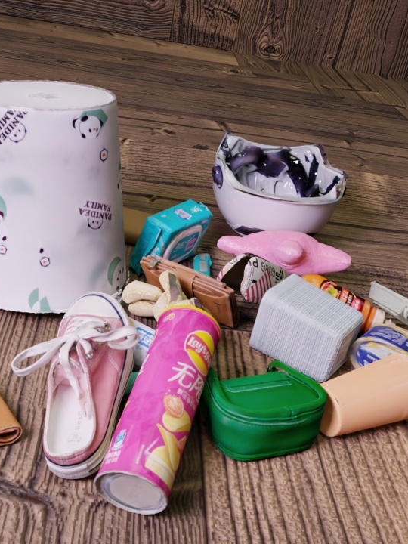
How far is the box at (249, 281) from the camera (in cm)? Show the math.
Edges: (217, 279), (289, 274)
True size ~ 10.0 cm
Apparent size = sqrt((289 - 217)**2 + (279 - 274)**2) = 72 px
Focal length ~ 690 px
Distance from the camera = focal length * true size / apparent size = 690 * 10.0 / 72 = 95.8 cm
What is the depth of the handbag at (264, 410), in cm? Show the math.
Edges: (202, 401), (326, 401)
True size ~ 13.5 cm
Apparent size = 326 - 202 = 124 px
Distance from the camera = focal length * true size / apparent size = 690 * 13.5 / 124 = 75.1 cm
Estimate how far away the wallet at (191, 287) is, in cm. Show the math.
Edges: (141, 258), (238, 314)
True size ~ 14.8 cm
Apparent size = sqrt((238 - 141)**2 + (314 - 258)**2) = 112 px
Distance from the camera = focal length * true size / apparent size = 690 * 14.8 / 112 = 91.2 cm
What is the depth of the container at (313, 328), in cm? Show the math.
Edges: (259, 302), (349, 348)
True size ~ 13.0 cm
Apparent size = sqrt((349 - 259)**2 + (348 - 302)**2) = 101 px
Distance from the camera = focal length * true size / apparent size = 690 * 13.0 / 101 = 88.8 cm
